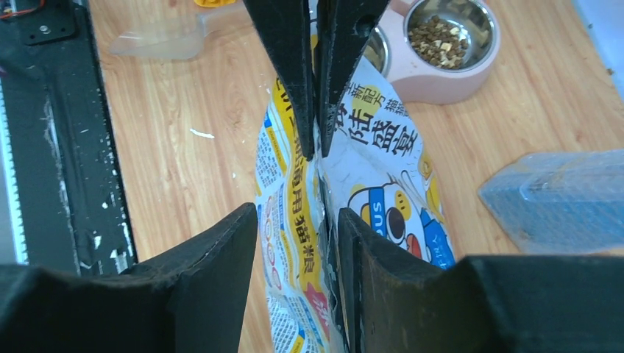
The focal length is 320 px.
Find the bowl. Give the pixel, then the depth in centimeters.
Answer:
(441, 87), 41.3 centimeters

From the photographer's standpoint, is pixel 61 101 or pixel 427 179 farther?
pixel 61 101

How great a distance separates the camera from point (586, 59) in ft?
1.54

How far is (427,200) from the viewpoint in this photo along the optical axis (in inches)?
11.77

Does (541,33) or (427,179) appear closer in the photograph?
(427,179)

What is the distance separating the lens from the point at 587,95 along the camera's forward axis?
45.8cm

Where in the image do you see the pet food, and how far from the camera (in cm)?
[441,40], 43.6 cm

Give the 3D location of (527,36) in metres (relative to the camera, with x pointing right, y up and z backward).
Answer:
(0.331, 0.210, -0.473)

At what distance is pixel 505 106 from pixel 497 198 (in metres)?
0.15

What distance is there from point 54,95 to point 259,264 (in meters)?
0.36

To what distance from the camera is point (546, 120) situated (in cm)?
44.8

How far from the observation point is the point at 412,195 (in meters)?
0.27

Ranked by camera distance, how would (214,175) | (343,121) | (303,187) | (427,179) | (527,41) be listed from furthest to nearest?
(527,41), (214,175), (427,179), (343,121), (303,187)

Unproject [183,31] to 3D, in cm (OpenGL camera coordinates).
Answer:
(-17.8, 20.4, -44.5)

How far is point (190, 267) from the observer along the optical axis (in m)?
0.08

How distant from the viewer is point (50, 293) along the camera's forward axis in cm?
3.8

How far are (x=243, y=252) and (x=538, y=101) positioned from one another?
503 mm

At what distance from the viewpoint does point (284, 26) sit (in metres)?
0.11

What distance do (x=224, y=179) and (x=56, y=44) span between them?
0.31 metres
